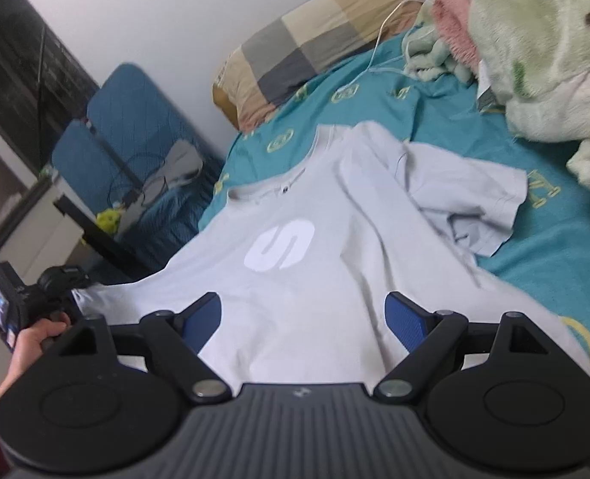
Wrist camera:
How much farther from the camera is pixel (470, 44) than pixel (542, 160)?
[A] 4.0 cm
[B] 8.4 cm
[B]

Judging by depth only, is pixel (508, 256) nearer to the viewer than pixel (211, 378)?
[A] Yes
[B] No
[B]

Which one is less deep in the scene, pixel (471, 129) or pixel (328, 79)?
[A] pixel (328, 79)
[B] pixel (471, 129)
[B]

Pixel (186, 224) is how far from the camera?
[A] 30.2 cm
[B] 57.2 cm
[C] 108.4 cm
[C]

